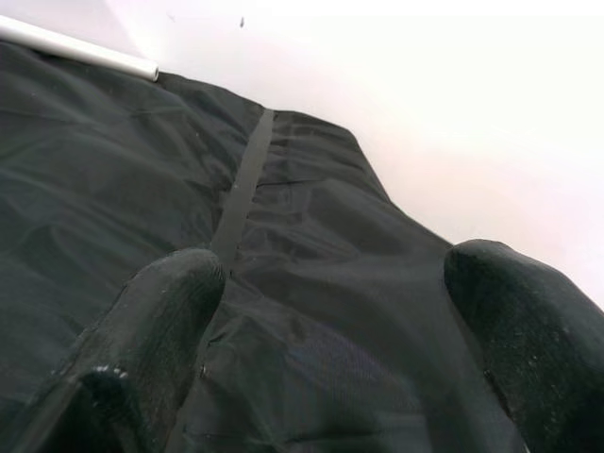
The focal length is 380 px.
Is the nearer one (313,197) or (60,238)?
(60,238)

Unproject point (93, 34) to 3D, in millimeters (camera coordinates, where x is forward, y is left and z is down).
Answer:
(516, 283, -256)

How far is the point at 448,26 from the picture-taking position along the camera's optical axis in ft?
1.636

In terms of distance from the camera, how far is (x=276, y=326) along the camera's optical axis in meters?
0.153

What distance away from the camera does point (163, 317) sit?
0.067 m

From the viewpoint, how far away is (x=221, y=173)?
0.304 m

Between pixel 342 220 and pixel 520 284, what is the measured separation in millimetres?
181

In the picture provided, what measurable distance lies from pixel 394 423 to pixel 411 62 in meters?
0.501

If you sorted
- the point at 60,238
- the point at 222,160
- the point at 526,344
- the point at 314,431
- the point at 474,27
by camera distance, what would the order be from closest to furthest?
1. the point at 526,344
2. the point at 314,431
3. the point at 60,238
4. the point at 222,160
5. the point at 474,27

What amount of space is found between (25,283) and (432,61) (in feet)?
1.733

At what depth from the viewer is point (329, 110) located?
0.550 metres

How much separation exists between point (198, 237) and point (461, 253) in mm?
152

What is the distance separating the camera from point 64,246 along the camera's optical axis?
0.558 ft

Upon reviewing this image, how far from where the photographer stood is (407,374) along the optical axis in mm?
137

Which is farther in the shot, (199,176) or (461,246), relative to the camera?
(199,176)

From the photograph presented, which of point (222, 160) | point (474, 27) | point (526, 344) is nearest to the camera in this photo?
point (526, 344)

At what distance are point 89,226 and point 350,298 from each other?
0.132 metres

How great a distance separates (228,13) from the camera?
503 millimetres

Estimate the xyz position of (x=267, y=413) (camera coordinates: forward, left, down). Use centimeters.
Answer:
(12.5, 1.1, 6.3)

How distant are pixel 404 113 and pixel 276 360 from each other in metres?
0.484

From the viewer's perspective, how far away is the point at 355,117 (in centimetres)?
55.2

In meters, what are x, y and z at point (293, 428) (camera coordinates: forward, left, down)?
(0.121, 0.003, 0.066)
